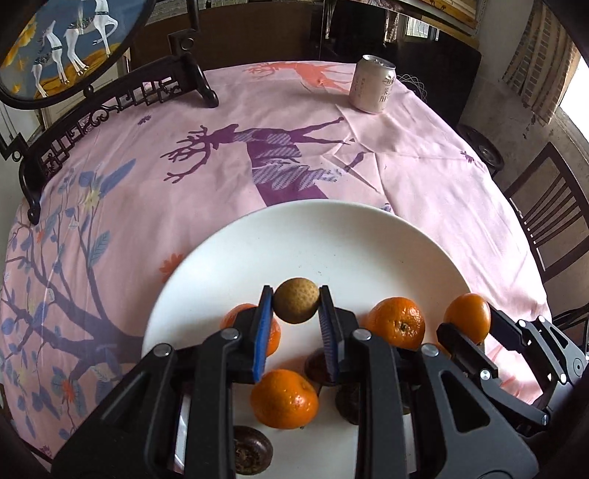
extra depth of point (x=256, y=142) over point (x=320, y=415) (centimetres) = 12.7
extra depth of point (x=249, y=88) over point (x=427, y=269) (centimetres) = 17.1
extra depth of point (x=264, y=92) over point (x=454, y=220) (centimetres) = 10.9
measured depth of point (x=237, y=269) (centimetres) = 15.8
